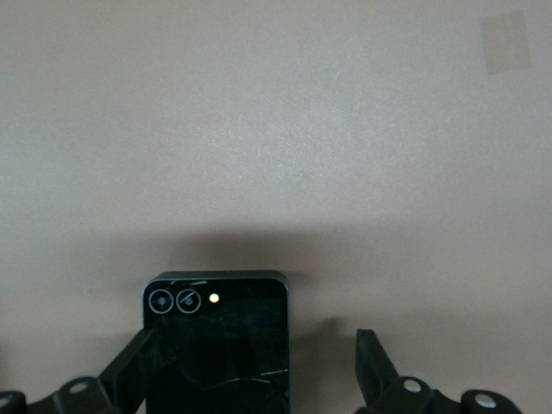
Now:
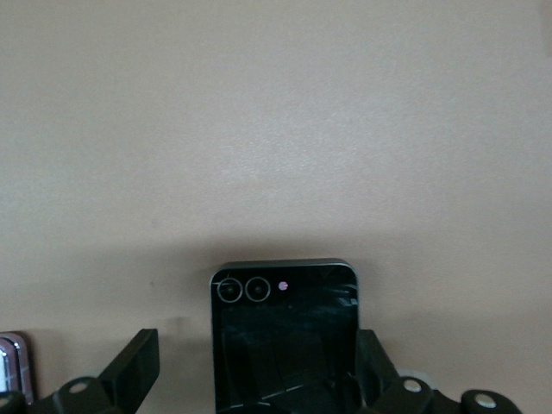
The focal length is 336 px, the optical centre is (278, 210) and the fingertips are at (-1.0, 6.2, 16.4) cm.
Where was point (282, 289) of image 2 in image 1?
[213, 301]
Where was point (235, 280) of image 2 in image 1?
[166, 292]
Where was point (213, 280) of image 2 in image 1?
[145, 291]
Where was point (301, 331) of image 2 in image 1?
[232, 340]
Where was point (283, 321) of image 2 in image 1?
[213, 332]
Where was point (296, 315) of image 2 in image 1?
[226, 326]
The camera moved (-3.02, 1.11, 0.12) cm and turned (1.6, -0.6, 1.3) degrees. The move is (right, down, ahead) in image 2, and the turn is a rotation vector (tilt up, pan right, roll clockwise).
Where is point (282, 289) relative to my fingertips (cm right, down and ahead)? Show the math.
In image 1: (213, 301)
Lens distortion: small
With the camera's turn undone = (213, 301) rotated by (-1.6, 0.6, -1.3) degrees = (218, 312)
Parallax in x = 218 - 282 = -64 px
Pixels from centre = 218 - 278 = -60 px
Depth = (focal length * move right - pixels from centre * move ahead) / parallax = (336 * (-3.02) - (-60) * 0.12) / (-64) = (-1014.72 - (-7.2)) / (-64) = -1007.52 / (-64) = 15.7 cm
Right of the camera = (x - centre x) * depth / focal length = (282 - 278) * 15.7 / 336 = 0.2 cm
Down from the camera = (y - centre y) * depth / focal length = (289 - 210) * 15.7 / 336 = 3.7 cm
From the fingertips = (right, down, depth) - fingertips = (0.2, 3.7, 15.7) - (-1.0, 6.2, 16.4) = (1.2, -2.5, -0.7) cm
Between the fingers? no
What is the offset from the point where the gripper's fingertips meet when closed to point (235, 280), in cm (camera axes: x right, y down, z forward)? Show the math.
In image 1: (166, 292)
Lens distortion: small
With the camera's turn undone = (166, 292) rotated by (-1.6, 0.6, -1.3) degrees = (171, 304)
Parallax in x = 171 - 235 = -64 px
Pixels from centre = 171 - 278 = -107 px
Depth = (focal length * move right - pixels from centre * move ahead) / parallax = (336 * (-3.02) - (-107) * 0.12) / (-64) = (-1014.72 - (-12.84)) / (-64) = -1001.88 / (-64) = 15.7 cm
Right of the camera = (x - centre x) * depth / focal length = (235 - 278) * 15.7 / 336 = -2.0 cm
Down from the camera = (y - centre y) * depth / focal length = (280 - 210) * 15.7 / 336 = 3.3 cm
From the fingertips = (right, down, depth) - fingertips = (-2.0, 3.3, 15.7) - (-1.0, 6.2, 16.4) = (-1.0, -2.9, -0.7) cm
Between the fingers? no
